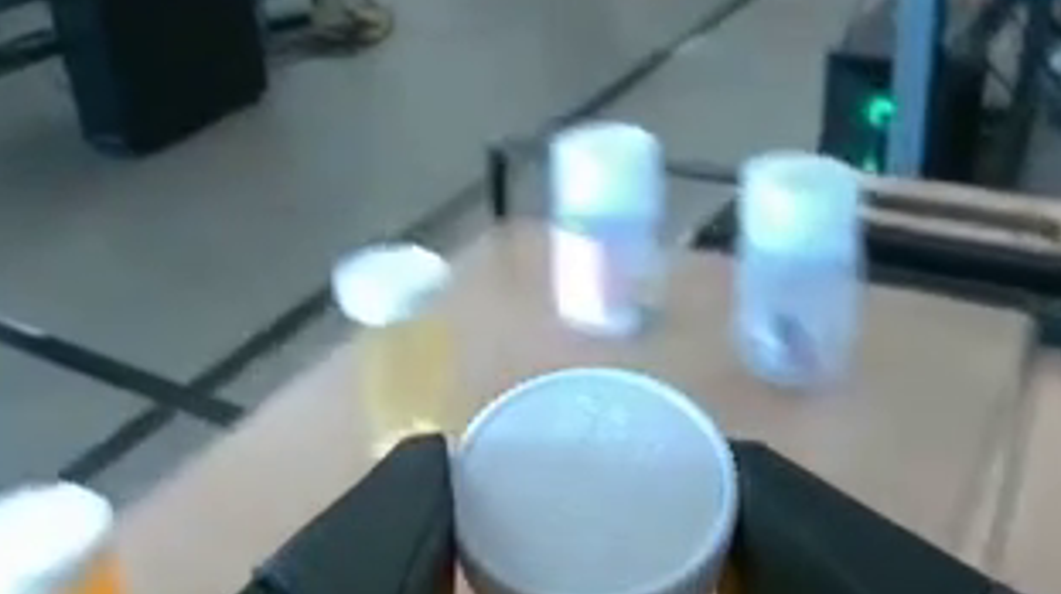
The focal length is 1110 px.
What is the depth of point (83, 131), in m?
3.376
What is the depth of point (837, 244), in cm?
30.7
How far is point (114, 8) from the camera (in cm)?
306.3
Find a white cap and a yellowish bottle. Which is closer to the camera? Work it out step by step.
White cap: pixel (598, 465), depth ≈ 10.3 cm
Yellowish bottle: pixel (394, 278), depth ≈ 27.5 cm
Comparison: 10.3 < 27.5
Closer: white cap
